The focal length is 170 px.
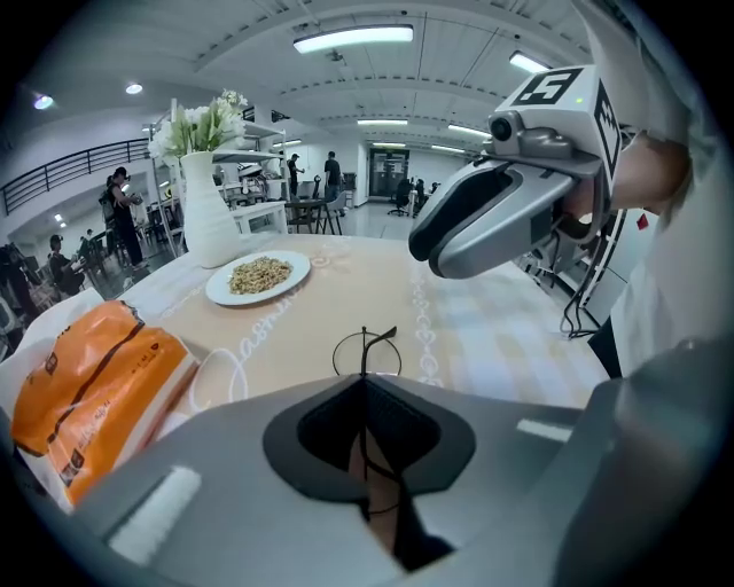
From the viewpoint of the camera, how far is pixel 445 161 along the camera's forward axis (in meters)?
3.846

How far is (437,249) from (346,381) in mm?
96

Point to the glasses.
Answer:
(365, 345)

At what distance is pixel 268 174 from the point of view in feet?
7.315

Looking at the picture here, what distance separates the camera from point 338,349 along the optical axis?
14.2 cm

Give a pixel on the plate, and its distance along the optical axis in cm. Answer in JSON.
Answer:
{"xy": [226, 295], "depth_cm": 18.3}

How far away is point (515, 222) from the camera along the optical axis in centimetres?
7.0

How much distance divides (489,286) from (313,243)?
338mm

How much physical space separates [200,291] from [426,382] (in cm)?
30.3

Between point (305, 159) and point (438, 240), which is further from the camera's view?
point (305, 159)

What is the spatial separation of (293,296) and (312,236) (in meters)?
0.248

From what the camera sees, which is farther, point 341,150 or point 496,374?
point 341,150

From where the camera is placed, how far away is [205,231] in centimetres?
22.4

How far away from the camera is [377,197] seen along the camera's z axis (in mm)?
4389

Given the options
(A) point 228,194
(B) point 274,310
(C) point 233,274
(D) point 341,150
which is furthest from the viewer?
(D) point 341,150

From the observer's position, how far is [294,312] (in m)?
0.177

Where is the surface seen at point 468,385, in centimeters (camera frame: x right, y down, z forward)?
(8.3, 7.4, 11.1)

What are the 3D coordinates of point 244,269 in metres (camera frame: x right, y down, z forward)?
(-0.168, -0.029, 0.221)

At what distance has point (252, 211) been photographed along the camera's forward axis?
1184 millimetres
